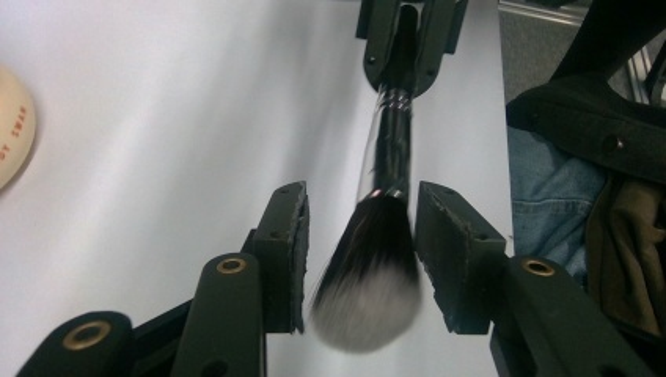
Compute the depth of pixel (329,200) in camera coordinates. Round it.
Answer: 19 centimetres
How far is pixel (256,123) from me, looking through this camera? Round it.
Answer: 21 centimetres
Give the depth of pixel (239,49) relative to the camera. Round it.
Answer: 23 centimetres
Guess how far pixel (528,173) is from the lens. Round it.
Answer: 31 centimetres
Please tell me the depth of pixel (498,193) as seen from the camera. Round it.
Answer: 20 centimetres
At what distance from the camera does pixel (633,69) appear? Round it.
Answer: 102 centimetres
